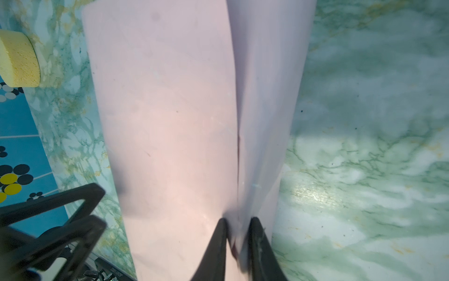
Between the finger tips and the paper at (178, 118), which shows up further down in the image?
the finger tips
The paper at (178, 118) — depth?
8.7 cm
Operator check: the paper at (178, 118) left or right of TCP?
left
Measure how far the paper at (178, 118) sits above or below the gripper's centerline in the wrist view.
5.7 cm up
